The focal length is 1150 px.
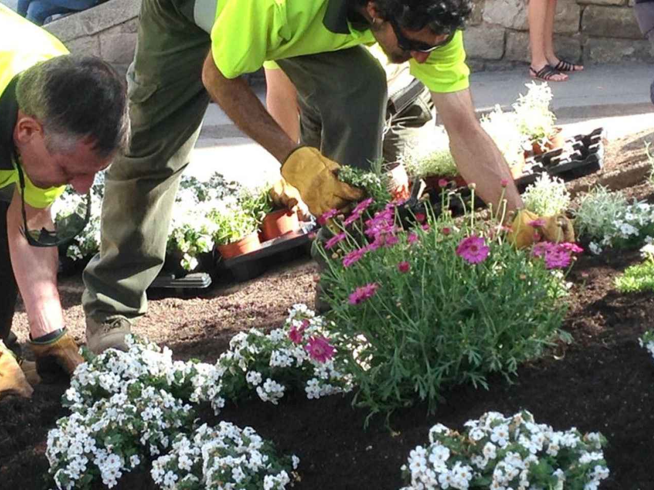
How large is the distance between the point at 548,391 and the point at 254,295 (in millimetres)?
2340

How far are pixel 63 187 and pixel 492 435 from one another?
1.64 m

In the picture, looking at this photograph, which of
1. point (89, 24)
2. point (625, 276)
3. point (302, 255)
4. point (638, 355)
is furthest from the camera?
point (89, 24)

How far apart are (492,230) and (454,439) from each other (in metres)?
0.76

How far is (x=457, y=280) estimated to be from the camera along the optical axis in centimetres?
272

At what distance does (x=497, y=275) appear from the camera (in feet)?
9.04

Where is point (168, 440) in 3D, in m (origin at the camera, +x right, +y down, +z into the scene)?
(-0.42, 0.52, 3.06)

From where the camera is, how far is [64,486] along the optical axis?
117 inches

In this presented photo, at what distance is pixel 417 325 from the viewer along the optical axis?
2.66 meters

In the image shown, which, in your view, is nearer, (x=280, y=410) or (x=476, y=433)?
(x=476, y=433)

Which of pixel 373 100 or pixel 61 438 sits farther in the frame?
pixel 373 100

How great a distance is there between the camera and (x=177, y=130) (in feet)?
13.5

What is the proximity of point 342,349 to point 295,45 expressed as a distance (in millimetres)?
1162

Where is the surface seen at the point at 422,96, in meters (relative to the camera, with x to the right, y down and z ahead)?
(0.46, -0.72, 5.54)

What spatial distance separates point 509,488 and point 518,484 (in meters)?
0.02

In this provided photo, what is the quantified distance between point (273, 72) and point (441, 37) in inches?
84.4

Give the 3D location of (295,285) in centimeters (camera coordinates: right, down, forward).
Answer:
(-14, 17, 493)

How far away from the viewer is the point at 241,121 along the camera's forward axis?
357 cm

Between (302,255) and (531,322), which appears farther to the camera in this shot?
(302,255)

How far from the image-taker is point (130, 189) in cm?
415

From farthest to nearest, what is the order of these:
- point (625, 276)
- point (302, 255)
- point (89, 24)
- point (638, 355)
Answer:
point (89, 24) → point (302, 255) → point (625, 276) → point (638, 355)

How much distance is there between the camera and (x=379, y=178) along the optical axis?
10.9 feet

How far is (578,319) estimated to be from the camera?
10.6ft
